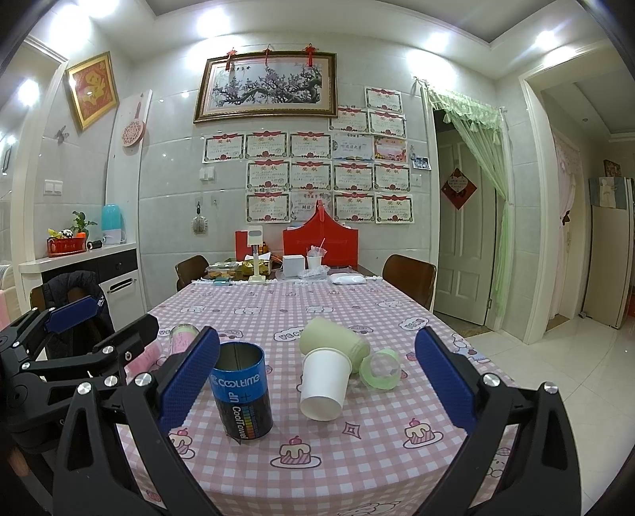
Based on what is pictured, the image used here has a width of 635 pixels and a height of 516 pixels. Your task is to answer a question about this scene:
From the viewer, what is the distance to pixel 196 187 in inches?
55.08

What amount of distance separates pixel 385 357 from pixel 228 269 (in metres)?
0.901

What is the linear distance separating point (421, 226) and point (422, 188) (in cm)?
26.1

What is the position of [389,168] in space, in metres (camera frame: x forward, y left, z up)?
(1.498, -0.486, 0.607)

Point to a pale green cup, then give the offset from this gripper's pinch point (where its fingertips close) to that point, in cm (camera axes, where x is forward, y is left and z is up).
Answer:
(333, 339), offset (24.7, -2.7, -9.1)

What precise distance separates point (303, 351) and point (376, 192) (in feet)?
4.333

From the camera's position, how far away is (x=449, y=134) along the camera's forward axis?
202.5 cm

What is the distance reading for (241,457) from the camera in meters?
0.199

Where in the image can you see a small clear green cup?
(381, 367)

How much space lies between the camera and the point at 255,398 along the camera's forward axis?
222 mm

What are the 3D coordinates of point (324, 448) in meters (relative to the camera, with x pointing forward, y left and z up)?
(0.221, -0.010, -0.217)

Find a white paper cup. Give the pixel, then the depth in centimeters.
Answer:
[324, 383], 27.6 centimeters

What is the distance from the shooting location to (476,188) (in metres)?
1.905

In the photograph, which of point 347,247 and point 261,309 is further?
point 347,247

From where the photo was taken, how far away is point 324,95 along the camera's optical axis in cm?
136.7

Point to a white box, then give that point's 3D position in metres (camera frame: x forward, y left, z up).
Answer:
(294, 265), at (1.120, 0.100, -0.026)

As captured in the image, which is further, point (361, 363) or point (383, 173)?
point (383, 173)

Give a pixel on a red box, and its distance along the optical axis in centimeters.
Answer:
(341, 245), 133.1 centimeters

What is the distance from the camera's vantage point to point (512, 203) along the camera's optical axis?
161.1 cm

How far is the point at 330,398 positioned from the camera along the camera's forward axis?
0.836 ft

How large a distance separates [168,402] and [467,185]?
2.576m

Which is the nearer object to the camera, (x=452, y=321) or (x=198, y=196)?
(x=198, y=196)
